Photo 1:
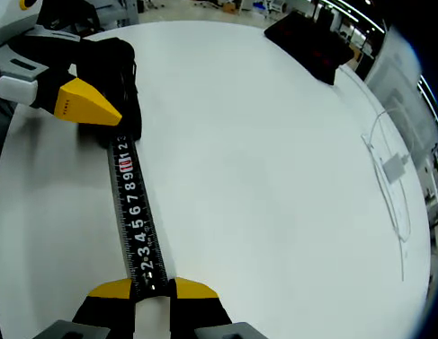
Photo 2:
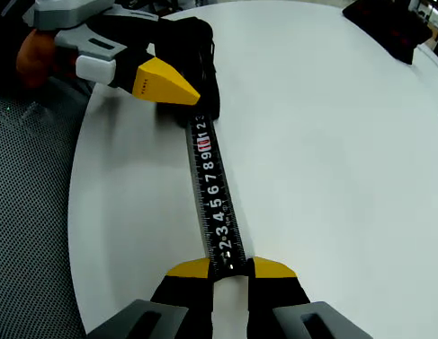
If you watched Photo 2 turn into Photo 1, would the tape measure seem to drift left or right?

left

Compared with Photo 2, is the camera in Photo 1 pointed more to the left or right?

right

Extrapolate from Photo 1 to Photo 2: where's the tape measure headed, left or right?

right

